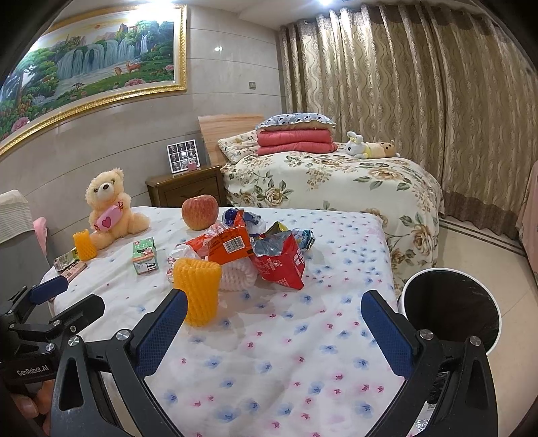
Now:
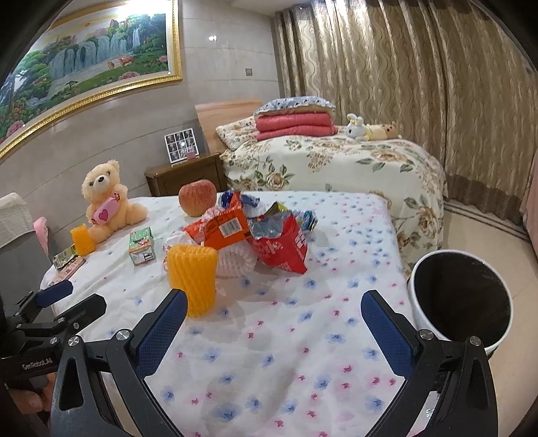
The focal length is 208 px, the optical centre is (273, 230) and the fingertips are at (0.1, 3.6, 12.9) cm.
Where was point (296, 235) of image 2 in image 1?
[295, 254]
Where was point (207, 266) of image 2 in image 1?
[211, 280]
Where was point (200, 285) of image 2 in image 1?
[204, 297]
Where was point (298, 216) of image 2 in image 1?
[296, 235]
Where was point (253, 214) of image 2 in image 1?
[254, 231]
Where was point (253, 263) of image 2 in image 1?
[254, 278]
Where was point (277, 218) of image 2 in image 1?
[277, 237]
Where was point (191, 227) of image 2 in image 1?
[195, 241]
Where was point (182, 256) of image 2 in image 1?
[188, 270]
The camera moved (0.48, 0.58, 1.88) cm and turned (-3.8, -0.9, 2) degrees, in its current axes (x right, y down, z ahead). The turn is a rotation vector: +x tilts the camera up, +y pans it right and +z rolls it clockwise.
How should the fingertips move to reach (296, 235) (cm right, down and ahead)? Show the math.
Match in image 1: (295, 254)
Lens distortion: small
Corrected for the turn = (295, 254) rotated by (3.8, 0.9, -2) degrees = (299, 239)
Shift in y = 239 − 235 = 4 px, too small to triangulate
Estimated depth ≈ 24.4 cm
Right of the camera = (x − centre x) × depth ÷ focal length = (296 − 273) × 24.4 ÷ 208 = 2.7 cm
Down from the camera = (y − centre y) × depth ÷ focal length = (235 − 230) × 24.4 ÷ 208 = 0.6 cm
From the fingertips = (right, down, depth) − fingertips = (2.7, 0.6, 24.4) − (0.1, 3.6, 12.9) = (2.6, -3.0, 11.5) cm
Between the fingers? no
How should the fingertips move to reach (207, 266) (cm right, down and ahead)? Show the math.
Match in image 1: (211, 280)
Lens distortion: too large to triangulate
Estimated depth ≈ 20.5 cm
Right of the camera ≈ -6.8 cm
Down from the camera ≈ 3.7 cm
From the fingertips = (right, down, depth) − fingertips = (-6.8, 3.7, 20.5) − (0.1, 3.6, 12.9) = (-6.9, 0.1, 7.6) cm
Between the fingers? no
